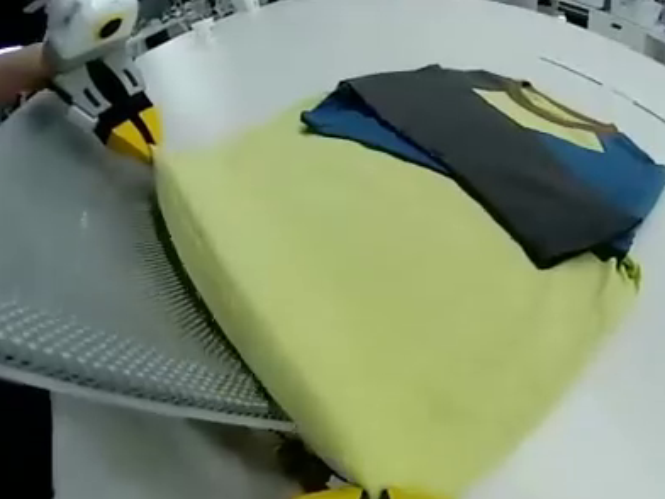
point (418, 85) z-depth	36.0 centimeters
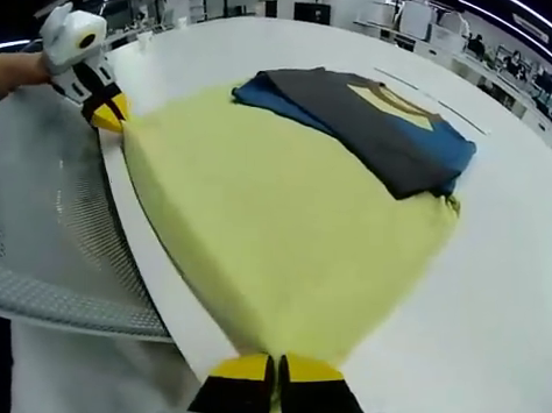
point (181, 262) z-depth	15.3 centimeters
